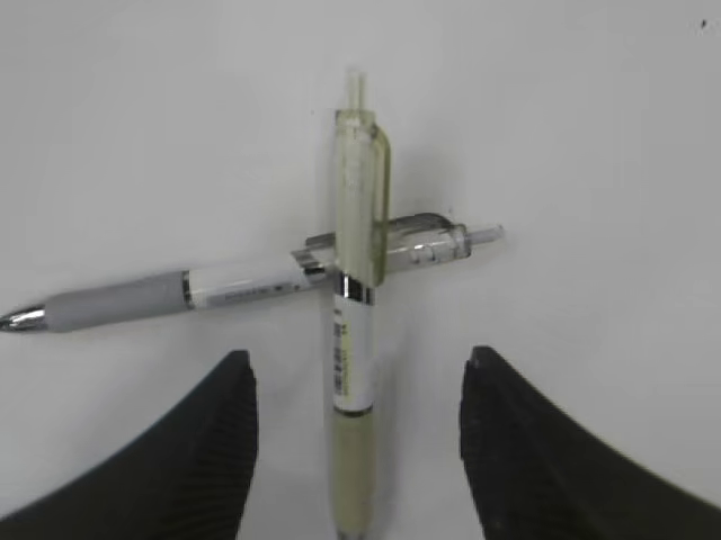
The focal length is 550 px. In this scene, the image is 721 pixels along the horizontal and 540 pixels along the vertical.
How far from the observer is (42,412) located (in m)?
0.166

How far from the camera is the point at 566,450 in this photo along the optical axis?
0.257ft

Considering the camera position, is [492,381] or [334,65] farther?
[334,65]

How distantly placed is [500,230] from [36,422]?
0.152m

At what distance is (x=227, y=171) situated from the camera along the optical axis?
0.554 feet

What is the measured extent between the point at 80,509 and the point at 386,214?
11.3 centimetres

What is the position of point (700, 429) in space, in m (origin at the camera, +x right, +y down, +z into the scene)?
(0.115, 0.062, 0.190)

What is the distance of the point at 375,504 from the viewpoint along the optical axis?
0.584ft

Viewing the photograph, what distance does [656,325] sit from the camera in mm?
186

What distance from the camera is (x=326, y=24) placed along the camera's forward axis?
0.170 metres

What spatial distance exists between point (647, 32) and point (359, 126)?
0.352 ft

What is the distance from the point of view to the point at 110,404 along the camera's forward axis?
6.61 inches

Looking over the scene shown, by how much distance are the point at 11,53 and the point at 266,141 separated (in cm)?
7.7

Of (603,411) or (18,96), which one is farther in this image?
(603,411)

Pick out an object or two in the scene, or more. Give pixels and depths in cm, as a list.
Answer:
- grey-and-white pen [170, 293]: 15.8 cm
- pale yellow-green pen [361, 181]: 14.8 cm

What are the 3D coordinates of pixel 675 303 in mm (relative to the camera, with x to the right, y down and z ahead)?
(105, 18, 187)

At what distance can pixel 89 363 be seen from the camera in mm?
167
